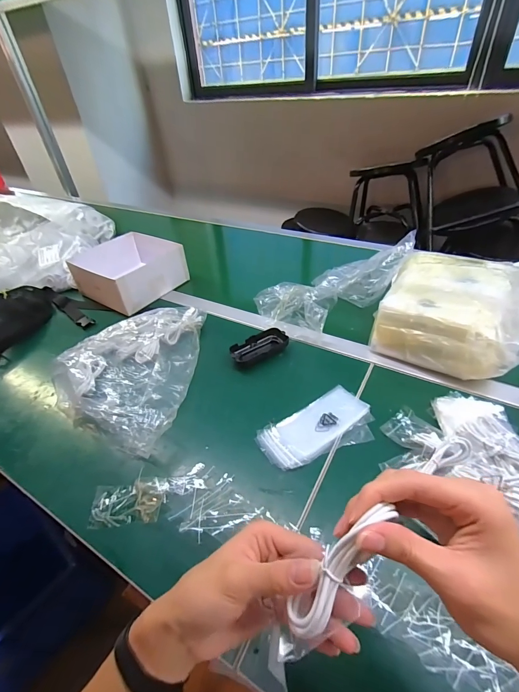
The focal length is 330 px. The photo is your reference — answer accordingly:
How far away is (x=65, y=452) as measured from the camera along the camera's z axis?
1.617ft

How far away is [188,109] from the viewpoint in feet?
6.304

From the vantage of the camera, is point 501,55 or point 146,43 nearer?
point 501,55

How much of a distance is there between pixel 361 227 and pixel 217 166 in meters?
1.114

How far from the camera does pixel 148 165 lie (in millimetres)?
2054

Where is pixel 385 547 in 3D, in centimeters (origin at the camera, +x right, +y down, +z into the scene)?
(7.2, 11.5, 18.7)

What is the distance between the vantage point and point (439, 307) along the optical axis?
0.518m

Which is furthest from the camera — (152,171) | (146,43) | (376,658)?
(152,171)

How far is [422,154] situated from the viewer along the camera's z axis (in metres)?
1.326

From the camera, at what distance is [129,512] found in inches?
16.39

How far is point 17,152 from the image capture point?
6.730 feet

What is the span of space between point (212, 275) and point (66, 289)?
1.857m

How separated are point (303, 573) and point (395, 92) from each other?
6.197 ft

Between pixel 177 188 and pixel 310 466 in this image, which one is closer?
pixel 310 466

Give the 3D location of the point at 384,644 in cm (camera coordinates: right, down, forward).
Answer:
(11.3, 27.1, 29.8)

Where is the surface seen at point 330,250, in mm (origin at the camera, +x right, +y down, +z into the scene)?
(438, -588, 2019)

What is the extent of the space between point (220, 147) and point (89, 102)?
0.757 metres

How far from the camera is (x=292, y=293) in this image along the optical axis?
0.642 meters

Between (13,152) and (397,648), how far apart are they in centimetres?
280.5

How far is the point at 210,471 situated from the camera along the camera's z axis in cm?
45.1

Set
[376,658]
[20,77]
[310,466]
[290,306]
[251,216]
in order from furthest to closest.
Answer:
[251,216]
[20,77]
[290,306]
[310,466]
[376,658]

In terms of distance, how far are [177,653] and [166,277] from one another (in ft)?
2.266

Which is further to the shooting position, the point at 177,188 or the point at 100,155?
the point at 177,188
